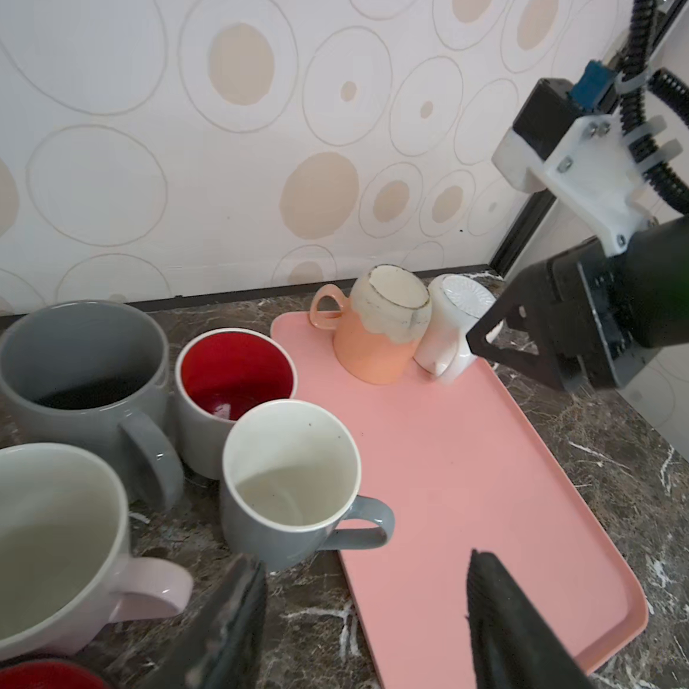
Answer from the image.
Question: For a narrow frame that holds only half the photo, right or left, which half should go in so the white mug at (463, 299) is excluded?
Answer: left

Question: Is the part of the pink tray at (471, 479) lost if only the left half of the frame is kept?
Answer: yes

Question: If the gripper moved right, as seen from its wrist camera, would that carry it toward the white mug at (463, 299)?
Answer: yes

